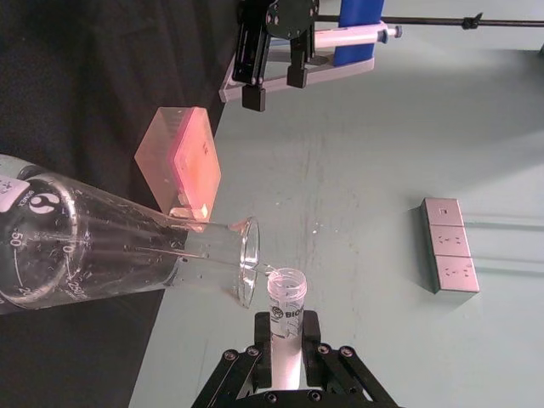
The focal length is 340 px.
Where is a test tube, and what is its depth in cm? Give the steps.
Location: (286, 282)
Edges: (270, 329), (301, 329)
Span in pixels = 301 - 270 = 31 px
Physical span ≈ 1.4 cm
Depth = focal length × physical span / span in pixels = 340 × 1.4 / 31 = 15.4 cm
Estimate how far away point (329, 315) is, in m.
0.74
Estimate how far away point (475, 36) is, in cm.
132.5
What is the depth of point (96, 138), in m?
0.27
